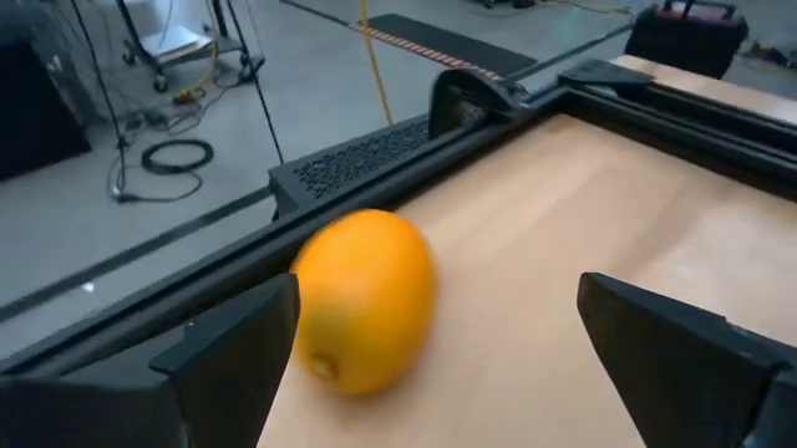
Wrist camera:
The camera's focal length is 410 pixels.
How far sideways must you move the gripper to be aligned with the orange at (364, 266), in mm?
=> 23 mm to the left, approximately.
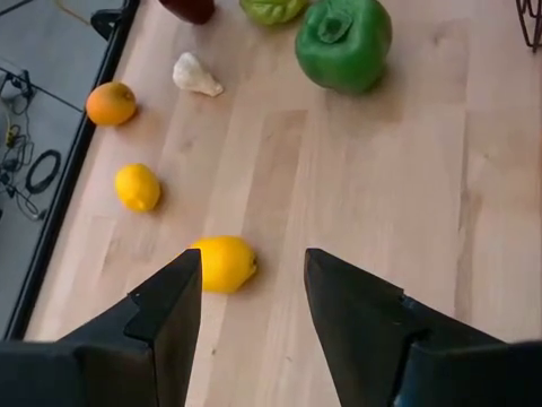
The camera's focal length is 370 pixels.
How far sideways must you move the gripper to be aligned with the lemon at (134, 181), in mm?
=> 109 mm to the left, approximately.
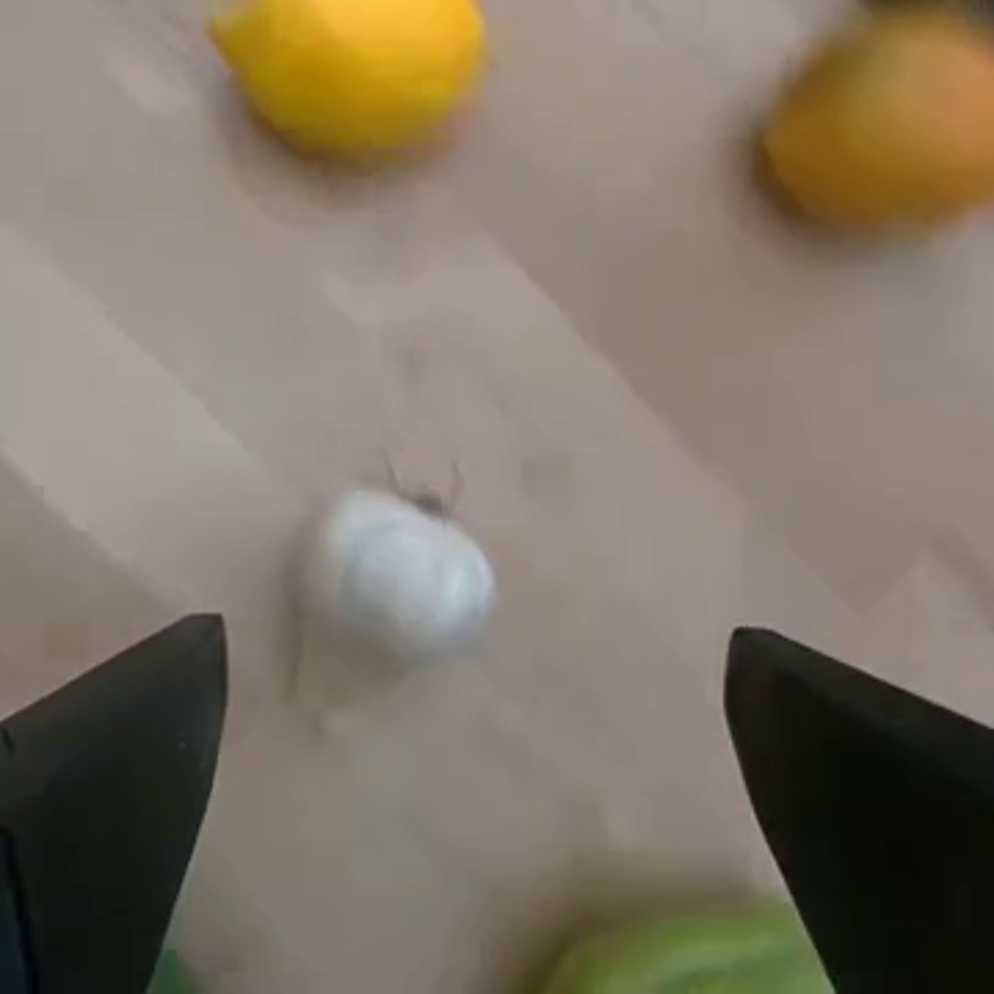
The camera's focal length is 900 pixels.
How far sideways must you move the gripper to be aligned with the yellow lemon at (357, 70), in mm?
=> 22 mm to the left, approximately.
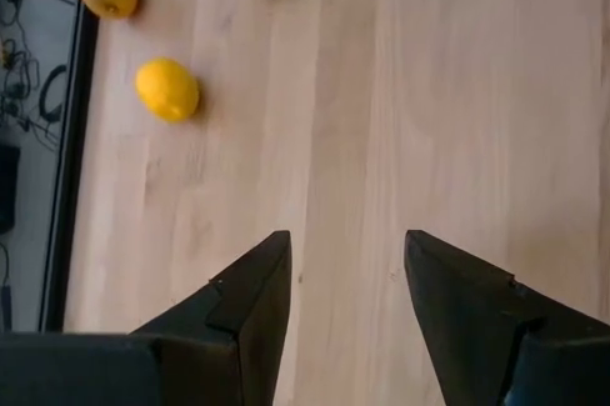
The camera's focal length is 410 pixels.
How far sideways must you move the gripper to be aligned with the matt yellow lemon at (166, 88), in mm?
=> 135 mm to the left, approximately.
